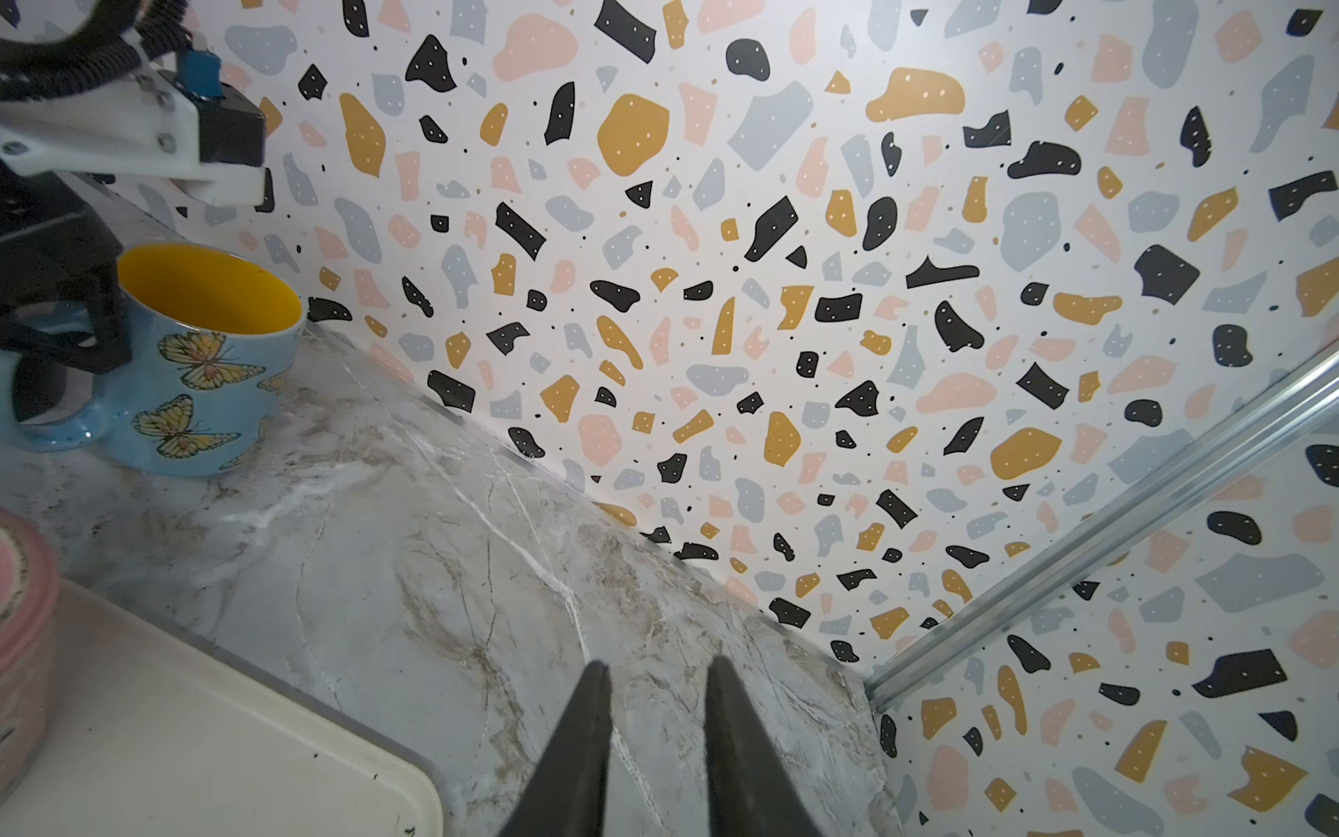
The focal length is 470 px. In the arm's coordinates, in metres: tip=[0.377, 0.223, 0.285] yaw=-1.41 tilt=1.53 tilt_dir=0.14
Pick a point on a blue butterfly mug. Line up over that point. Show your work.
Blue butterfly mug: at (178, 411)
Where the gripper would land: below the image
Offset right in the image ≈ -0.207 m
Offset up in the image ≈ 0.179 m
Image right, in the arm's axes = (cos(yaw), sin(yaw)) = (cos(-1.41), sin(-1.41)) = (0.160, -0.987)
Image up, in the arm's axes = (-sin(yaw), cos(yaw)) = (0.987, 0.160)
Move = offset right × image right + offset up × image up = -0.207 × (0.160, -0.987) + 0.179 × (0.987, 0.160) = (0.144, 0.233) m
Target = tip + move = (0.377, 0.223) + (0.144, 0.233) = (0.521, 0.456) m
Length of the move = √(0.144² + 0.233²) = 0.274 m
Lined up already (within 0.02 m)? 0.274 ≥ 0.02, so no
